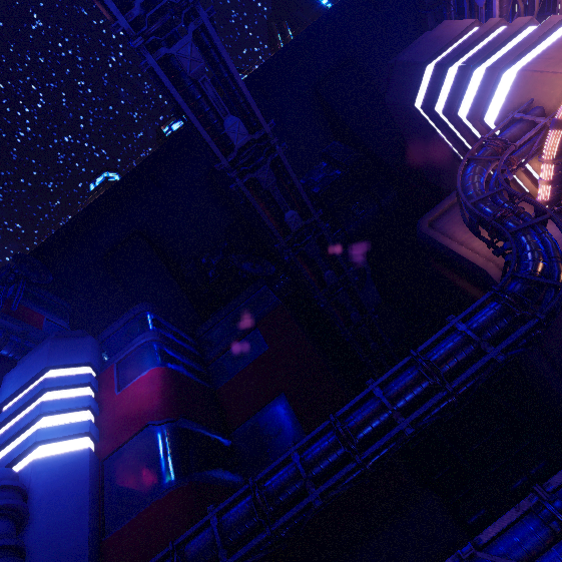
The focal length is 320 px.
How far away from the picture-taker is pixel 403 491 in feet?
66.1

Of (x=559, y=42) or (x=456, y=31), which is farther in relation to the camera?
(x=456, y=31)

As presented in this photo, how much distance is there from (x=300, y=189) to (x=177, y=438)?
19303mm

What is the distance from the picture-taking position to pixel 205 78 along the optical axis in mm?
11631

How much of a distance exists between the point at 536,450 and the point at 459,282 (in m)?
14.1

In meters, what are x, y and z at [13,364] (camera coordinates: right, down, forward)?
(-28.10, 8.81, 34.78)

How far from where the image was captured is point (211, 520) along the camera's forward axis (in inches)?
599

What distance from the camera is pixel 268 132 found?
13.4m

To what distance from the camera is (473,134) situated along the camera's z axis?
2609 cm

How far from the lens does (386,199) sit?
192 feet

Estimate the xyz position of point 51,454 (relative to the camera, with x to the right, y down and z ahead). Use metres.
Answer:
(-16.63, 12.63, 23.66)

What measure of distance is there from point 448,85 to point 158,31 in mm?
25561

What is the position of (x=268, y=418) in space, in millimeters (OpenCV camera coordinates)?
(-1018, 12224, 28176)

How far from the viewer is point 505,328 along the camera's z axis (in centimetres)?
1451

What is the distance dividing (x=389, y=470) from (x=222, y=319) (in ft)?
80.2

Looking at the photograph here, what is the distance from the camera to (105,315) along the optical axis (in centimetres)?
6732

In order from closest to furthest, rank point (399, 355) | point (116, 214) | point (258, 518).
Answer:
point (258, 518), point (399, 355), point (116, 214)

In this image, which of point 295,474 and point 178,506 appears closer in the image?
point 295,474

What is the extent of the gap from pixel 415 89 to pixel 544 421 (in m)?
28.7

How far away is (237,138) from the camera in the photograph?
13.0 m

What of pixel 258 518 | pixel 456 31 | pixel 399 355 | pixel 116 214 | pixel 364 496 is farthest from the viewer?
pixel 116 214

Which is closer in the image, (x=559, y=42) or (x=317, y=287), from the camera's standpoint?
(x=317, y=287)

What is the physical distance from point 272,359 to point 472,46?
32119 millimetres
